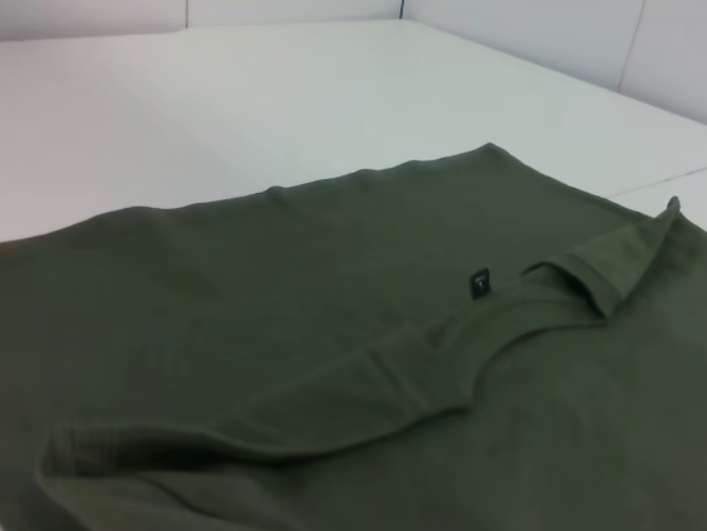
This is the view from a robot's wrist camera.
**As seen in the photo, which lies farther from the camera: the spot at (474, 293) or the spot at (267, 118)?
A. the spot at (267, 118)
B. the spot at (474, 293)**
A. the spot at (267, 118)

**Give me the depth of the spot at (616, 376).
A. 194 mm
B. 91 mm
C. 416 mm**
C. 416 mm

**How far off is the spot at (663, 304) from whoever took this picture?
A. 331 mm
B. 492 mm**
B. 492 mm

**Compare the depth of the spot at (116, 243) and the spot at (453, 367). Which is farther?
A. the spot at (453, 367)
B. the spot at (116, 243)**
B. the spot at (116, 243)

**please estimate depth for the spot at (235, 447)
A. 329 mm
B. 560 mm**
A. 329 mm

